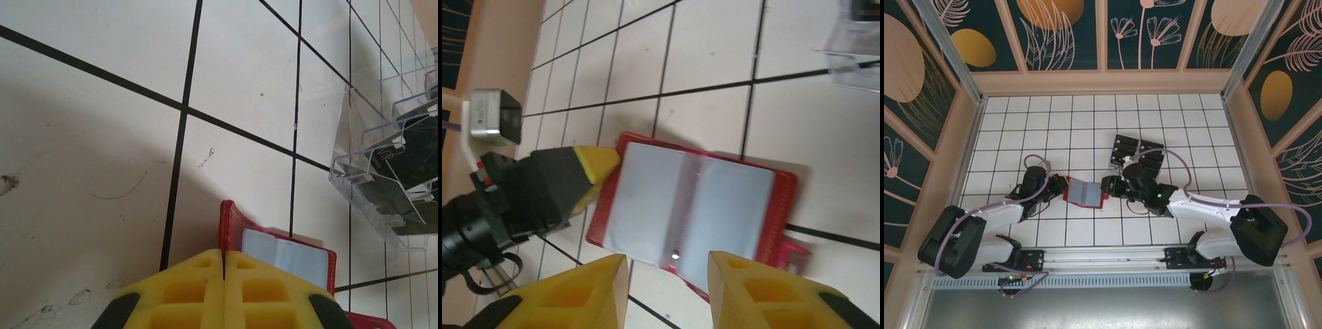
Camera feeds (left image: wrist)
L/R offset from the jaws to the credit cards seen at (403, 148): Right 0.149m
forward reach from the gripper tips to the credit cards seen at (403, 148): 0.134m
